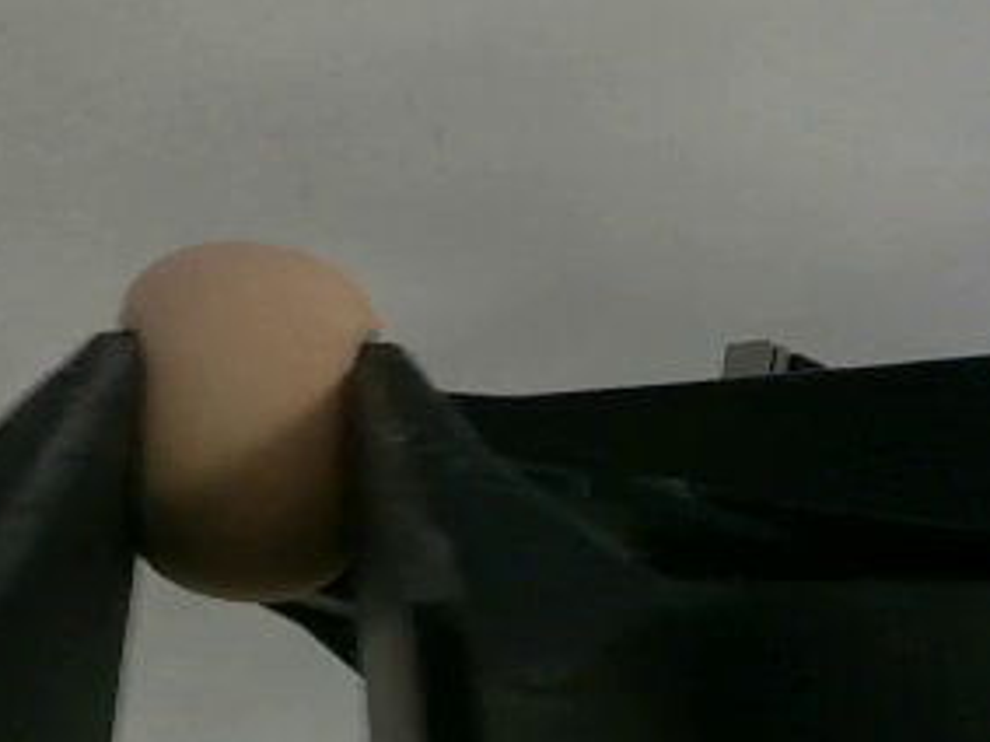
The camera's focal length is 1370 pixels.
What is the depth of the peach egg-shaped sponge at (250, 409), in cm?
13.8
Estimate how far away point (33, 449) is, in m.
0.107
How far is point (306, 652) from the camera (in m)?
0.381
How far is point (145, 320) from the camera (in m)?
0.140
